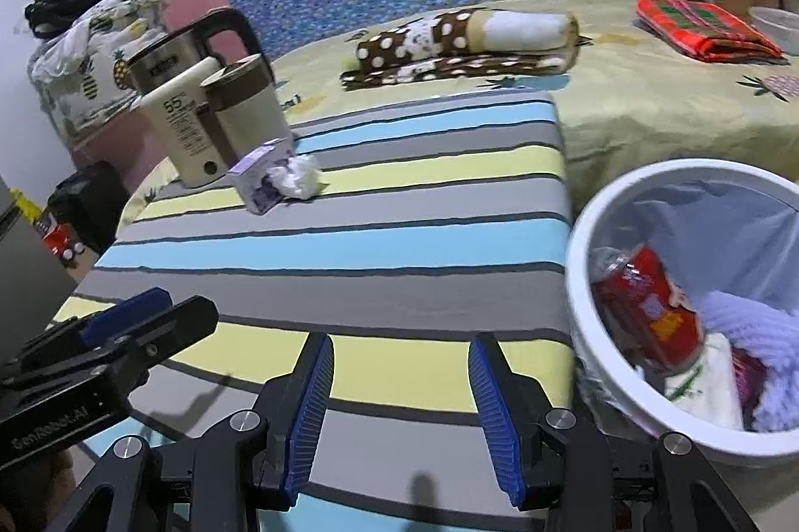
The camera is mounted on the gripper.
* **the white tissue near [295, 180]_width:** 4.7 cm
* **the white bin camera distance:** 25.9 cm
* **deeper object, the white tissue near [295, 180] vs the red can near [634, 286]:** The white tissue
